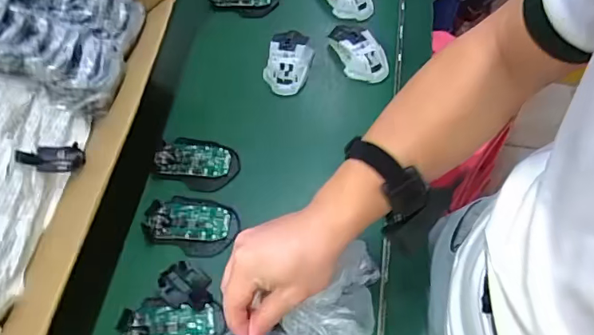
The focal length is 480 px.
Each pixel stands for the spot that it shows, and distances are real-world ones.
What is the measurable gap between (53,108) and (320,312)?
383 millimetres

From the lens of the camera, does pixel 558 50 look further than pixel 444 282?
No

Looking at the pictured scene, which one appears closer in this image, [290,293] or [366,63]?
[290,293]

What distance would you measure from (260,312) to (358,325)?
0.291 ft

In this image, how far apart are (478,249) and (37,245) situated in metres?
0.45

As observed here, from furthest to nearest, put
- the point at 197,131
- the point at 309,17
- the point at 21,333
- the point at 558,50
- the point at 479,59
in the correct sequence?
the point at 309,17 → the point at 197,131 → the point at 21,333 → the point at 479,59 → the point at 558,50

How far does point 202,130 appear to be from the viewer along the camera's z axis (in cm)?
67.8

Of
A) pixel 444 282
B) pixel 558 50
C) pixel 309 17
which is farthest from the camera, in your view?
pixel 309 17

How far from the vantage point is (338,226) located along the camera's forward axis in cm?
39.7

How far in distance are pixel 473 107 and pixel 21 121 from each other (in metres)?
0.48

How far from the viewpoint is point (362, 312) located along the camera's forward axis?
1.433 ft

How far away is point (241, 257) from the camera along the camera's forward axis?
39.5 centimetres

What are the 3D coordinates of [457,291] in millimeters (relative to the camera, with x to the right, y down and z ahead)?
(158, 122, 457)

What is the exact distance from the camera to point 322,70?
72.7cm

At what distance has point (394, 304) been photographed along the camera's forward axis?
1.847 feet

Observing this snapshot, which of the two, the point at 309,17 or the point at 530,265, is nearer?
the point at 530,265

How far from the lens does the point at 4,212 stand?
50.7cm

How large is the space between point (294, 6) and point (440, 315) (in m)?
0.53

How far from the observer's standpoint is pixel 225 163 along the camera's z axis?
0.65 metres

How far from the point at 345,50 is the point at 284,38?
0.09 m

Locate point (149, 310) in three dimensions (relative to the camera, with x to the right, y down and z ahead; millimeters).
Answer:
(-168, 164, 558)

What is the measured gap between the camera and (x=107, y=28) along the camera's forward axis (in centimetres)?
59.0

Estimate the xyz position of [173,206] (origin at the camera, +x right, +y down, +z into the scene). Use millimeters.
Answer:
(-156, 50, 620)
